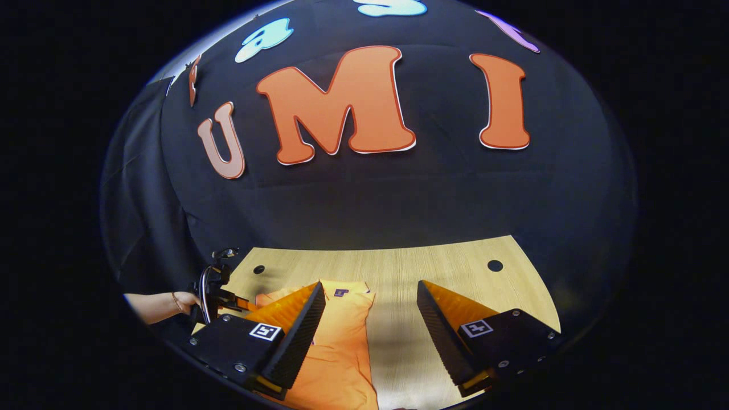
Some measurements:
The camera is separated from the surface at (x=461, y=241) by 571 millimetres.
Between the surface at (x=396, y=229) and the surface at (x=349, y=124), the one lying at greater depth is the surface at (x=396, y=229).
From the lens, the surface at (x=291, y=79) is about 302 millimetres away.
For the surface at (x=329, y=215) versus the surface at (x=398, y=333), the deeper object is the surface at (x=329, y=215).
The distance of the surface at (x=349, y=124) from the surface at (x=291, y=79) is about 206 millimetres.
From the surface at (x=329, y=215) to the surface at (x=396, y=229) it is 215 millimetres.
